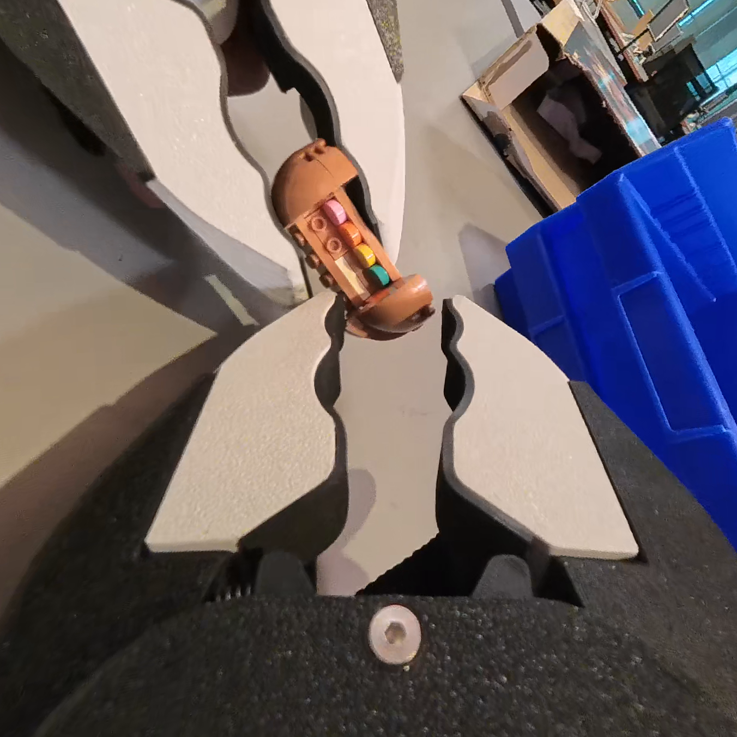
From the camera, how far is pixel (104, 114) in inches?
about 3.9in
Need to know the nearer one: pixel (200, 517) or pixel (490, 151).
pixel (200, 517)
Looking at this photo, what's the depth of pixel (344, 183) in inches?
about 4.9in
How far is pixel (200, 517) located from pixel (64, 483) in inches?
about 3.1in
